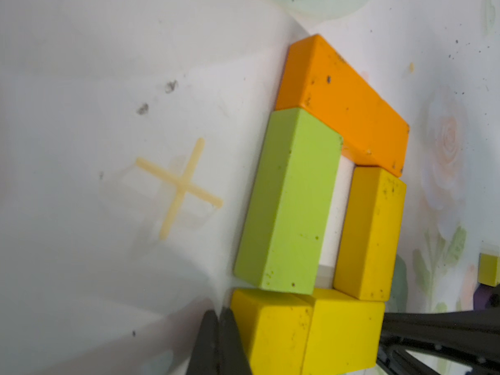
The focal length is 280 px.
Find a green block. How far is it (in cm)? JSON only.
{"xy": [278, 257], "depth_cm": 9.5}
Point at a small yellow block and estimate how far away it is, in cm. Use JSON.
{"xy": [272, 316], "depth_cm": 9.6}
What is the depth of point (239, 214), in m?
0.102
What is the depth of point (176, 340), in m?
0.090
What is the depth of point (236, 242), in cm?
10.2
